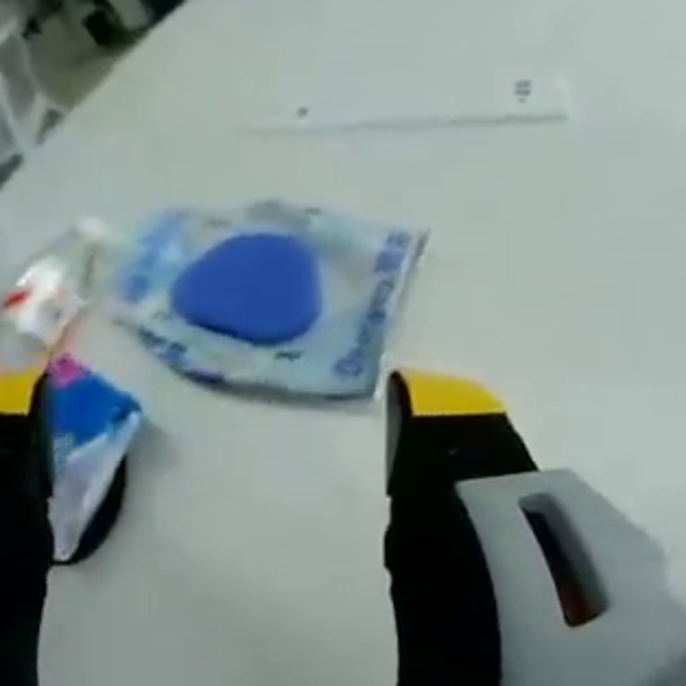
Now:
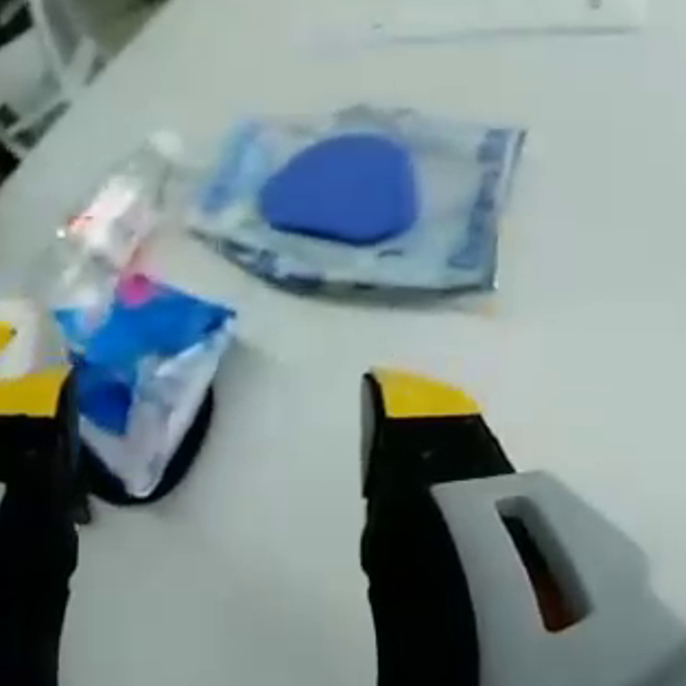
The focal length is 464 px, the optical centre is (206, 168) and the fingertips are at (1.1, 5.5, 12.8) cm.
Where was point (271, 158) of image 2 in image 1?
[189, 249]
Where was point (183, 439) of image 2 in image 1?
[95, 514]
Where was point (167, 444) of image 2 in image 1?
[81, 517]
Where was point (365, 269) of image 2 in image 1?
[262, 370]
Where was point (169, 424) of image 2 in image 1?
[83, 500]
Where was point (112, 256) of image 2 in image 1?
[41, 336]
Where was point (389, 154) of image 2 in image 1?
[293, 254]
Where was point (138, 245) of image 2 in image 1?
[65, 327]
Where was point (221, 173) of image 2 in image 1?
[141, 263]
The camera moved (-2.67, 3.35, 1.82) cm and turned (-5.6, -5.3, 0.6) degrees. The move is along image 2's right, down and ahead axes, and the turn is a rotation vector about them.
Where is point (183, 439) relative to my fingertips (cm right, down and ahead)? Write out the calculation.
Match in image 1: (95, 514)
Lens distortion: too large to triangulate
Depth by eye ≈ 20.4 cm
Right of the camera ≈ -1.2 cm
Down from the camera ≈ 13.6 cm
From the fingertips = (right, down, depth) - fingertips = (-1.2, 13.6, 20.4) - (1.1, 5.5, 12.8) = (-2.3, 8.1, 7.6) cm
Would closing now pinch that exact spot? no
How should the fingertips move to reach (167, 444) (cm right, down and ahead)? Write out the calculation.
Match in image 1: (81, 517)
Lens distortion: too large to triangulate
Depth by eye ≈ 17.6 cm
Right of the camera ≈ -1.7 cm
Down from the camera ≈ 12.1 cm
From the fingertips = (right, down, depth) - fingertips = (-1.7, 12.1, 17.6) - (1.1, 5.5, 12.8) = (-2.8, 6.6, 4.8) cm
Would closing now pinch that exact spot? no
